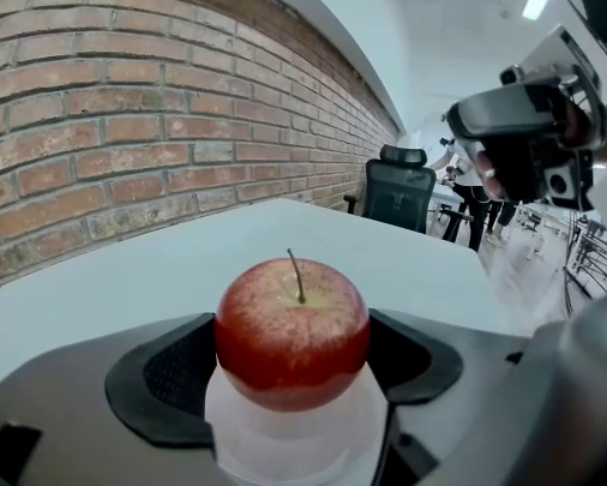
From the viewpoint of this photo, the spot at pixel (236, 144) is 42.1 cm away.
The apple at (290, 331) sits 7.7 cm from the camera.
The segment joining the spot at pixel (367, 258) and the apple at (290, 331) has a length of 24.6 cm.
